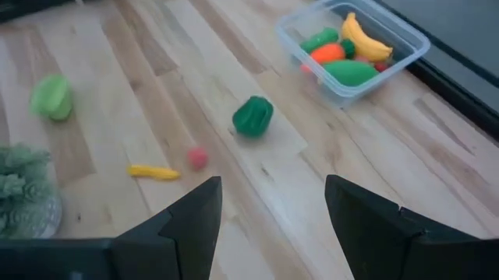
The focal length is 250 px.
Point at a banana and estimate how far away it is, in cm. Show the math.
Position in the image: (371, 49)
Opposite edges: (344, 23), (384, 60)
Span in the image = sqrt((384 - 344)^2 + (60 - 23)^2) = 54 px
Real span ≈ 9.1 cm
Distance from the camera = focal length * real span / span in the image = 250 * 9.1 / 54 = 42.1 cm
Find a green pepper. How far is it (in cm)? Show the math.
Position in the image: (252, 117)
Opposite edges: (239, 132), (269, 103)
Span in the image = sqrt((269 - 239)^2 + (132 - 103)^2) = 42 px
Real span ≈ 5.4 cm
Distance from the camera = focal length * real span / span in the image = 250 * 5.4 / 42 = 32.1 cm
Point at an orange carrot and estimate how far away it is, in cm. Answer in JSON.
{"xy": [330, 53], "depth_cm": 38.5}
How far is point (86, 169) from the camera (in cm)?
33.5
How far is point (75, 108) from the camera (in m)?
0.384
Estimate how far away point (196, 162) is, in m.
0.324
